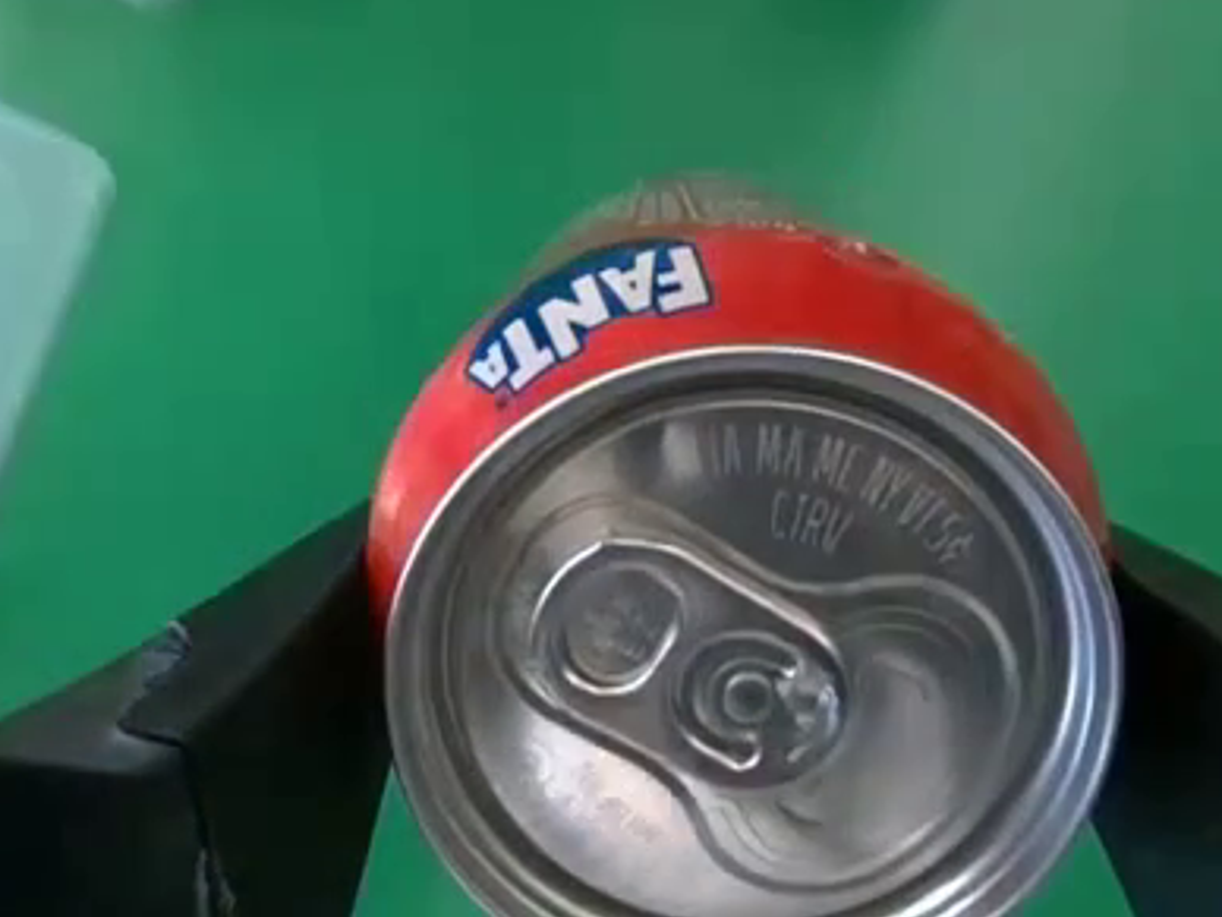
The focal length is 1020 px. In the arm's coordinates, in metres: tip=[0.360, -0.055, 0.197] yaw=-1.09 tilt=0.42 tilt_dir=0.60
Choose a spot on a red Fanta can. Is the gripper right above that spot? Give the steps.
Red Fanta can: pixel (744, 616)
Spot straight below the gripper: (723, 543)
Gap right in the image ≈ 0.001 m
Gap up in the image ≈ -0.002 m
Image right, in the arm's axes = (cos(yaw), sin(yaw)) = (cos(-1.09), sin(-1.09)) = (0.462, -0.887)
Image up, in the arm's axes = (-sin(yaw), cos(yaw)) = (0.887, 0.462)
Move = gap right · image right + gap up · image up = 0.001 · (0.462, -0.887) + (-0.002) · (0.887, 0.462) = (-0.001, -0.002) m
New position = tip + move = (0.360, -0.055) + (-0.001, -0.002) = (0.359, -0.057) m
Distance to move = √((-0.001)² + (-0.002)²) = 0.002 m
Lined up (within 0.02 m)? 0.002 < 0.02, so yes
